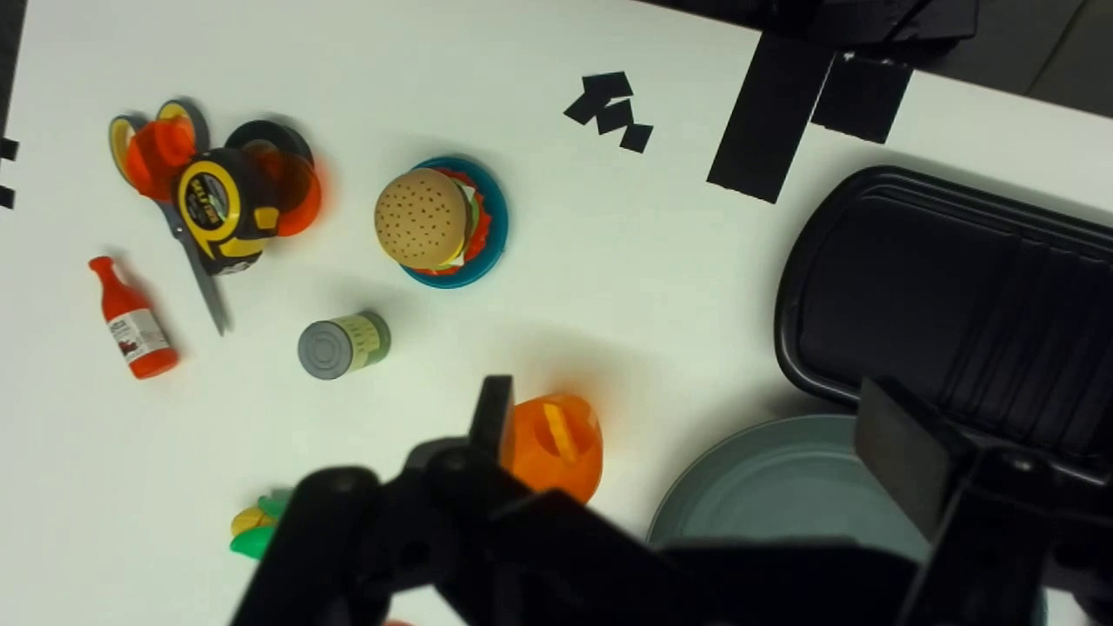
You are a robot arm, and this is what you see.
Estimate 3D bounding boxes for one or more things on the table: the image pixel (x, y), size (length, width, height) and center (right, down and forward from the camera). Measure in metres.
- small tin can: [332, 349]; [0.043, 0.040, 0.062]; [-0.158, 0.023, 0.488] m
- red sauce bottle: [127, 313]; [0.111, 0.027, 0.034]; [-0.358, 0.001, 0.545] m

